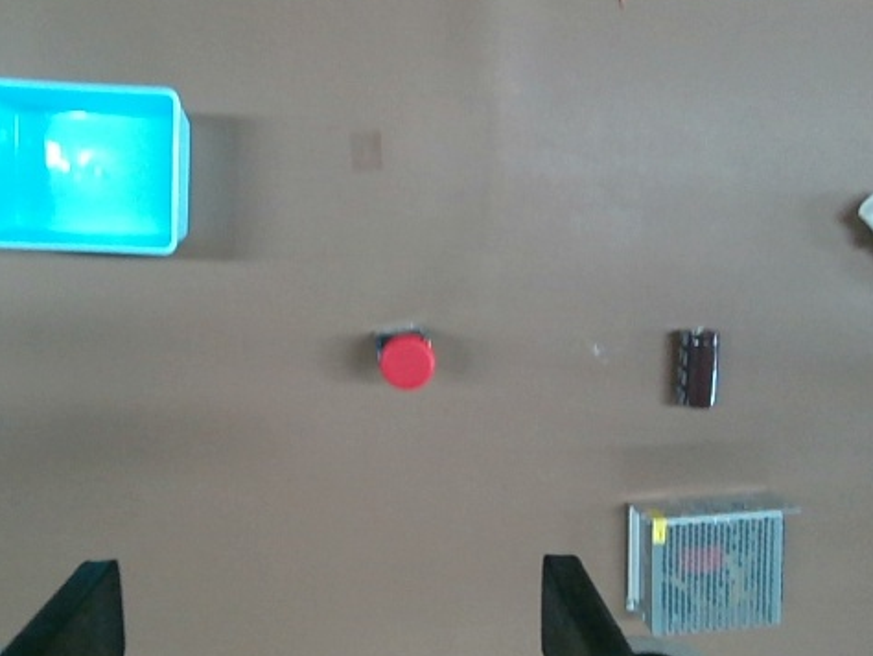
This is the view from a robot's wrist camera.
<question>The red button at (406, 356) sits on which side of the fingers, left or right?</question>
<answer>Right</answer>
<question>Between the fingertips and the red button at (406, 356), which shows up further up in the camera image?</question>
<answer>The red button at (406, 356)</answer>
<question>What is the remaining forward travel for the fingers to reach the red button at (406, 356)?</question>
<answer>33.2 centimeters</answer>
